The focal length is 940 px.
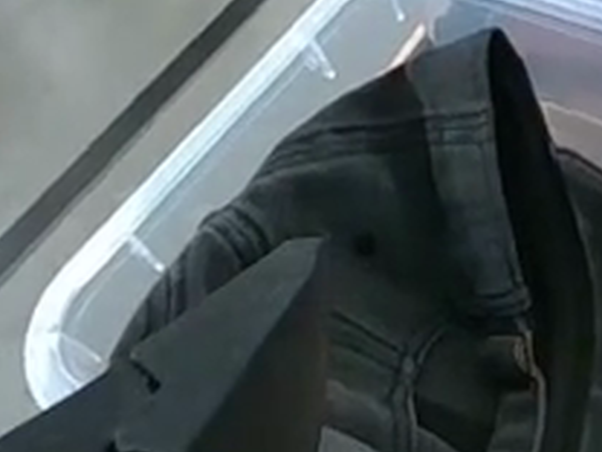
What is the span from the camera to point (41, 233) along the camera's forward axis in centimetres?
181.7

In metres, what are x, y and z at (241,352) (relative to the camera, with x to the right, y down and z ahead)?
(-0.004, 0.010, 0.078)

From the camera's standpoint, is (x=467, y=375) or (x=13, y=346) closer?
(x=467, y=375)

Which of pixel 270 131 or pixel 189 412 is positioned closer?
pixel 189 412

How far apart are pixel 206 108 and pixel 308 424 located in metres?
1.788

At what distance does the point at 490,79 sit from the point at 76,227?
156.9cm

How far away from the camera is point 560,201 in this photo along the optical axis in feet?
0.994

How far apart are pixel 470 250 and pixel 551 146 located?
0.044 m

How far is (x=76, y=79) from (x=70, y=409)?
80.31 inches

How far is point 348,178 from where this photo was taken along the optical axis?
32.1cm

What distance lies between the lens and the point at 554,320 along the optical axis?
0.999 feet

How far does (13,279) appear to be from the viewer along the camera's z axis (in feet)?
5.826

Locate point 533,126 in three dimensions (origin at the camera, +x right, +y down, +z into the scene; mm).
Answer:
(77, -33, 300)

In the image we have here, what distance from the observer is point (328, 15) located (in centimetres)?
32.3

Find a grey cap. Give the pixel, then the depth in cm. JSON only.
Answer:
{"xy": [461, 314], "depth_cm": 32.5}

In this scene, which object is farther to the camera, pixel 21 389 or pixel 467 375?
pixel 21 389

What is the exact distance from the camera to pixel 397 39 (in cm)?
33.2

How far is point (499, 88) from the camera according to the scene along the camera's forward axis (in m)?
0.299
